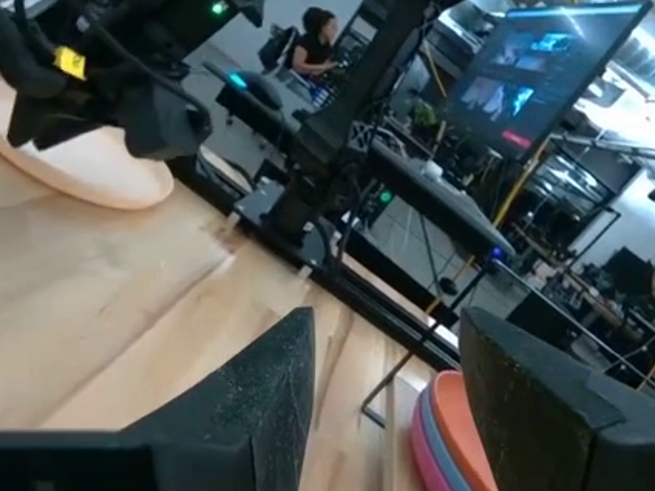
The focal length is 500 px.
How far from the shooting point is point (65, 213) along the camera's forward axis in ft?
1.378

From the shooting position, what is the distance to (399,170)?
3.576 ft

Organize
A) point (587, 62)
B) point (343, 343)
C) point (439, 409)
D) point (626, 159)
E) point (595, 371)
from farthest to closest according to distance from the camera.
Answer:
point (626, 159)
point (587, 62)
point (343, 343)
point (439, 409)
point (595, 371)

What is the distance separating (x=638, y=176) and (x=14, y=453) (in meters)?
5.289

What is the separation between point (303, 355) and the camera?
8.9 cm

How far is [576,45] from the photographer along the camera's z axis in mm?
977

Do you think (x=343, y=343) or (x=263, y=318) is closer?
(x=263, y=318)

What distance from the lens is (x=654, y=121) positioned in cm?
415.3

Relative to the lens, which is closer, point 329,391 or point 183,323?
point 183,323

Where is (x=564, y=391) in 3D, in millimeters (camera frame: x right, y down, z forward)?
(32, 20, 68)

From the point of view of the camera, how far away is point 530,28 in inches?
47.08

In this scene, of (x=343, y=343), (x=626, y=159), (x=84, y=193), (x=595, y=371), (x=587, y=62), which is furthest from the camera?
(x=626, y=159)

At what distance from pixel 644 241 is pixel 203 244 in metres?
4.838

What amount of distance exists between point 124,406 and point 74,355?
44mm

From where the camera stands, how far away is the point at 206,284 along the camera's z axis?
469 mm

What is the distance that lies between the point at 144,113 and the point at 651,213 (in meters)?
5.037

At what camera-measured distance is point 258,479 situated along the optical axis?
6.5 cm

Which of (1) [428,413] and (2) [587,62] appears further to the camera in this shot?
(2) [587,62]

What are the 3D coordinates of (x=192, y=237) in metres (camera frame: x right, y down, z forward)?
(-0.140, -0.009, 0.529)

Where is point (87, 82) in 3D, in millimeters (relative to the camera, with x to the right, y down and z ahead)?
(-167, -114, 354)

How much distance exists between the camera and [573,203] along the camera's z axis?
15.253ft

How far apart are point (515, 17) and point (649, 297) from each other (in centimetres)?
332.0

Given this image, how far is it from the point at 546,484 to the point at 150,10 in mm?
366
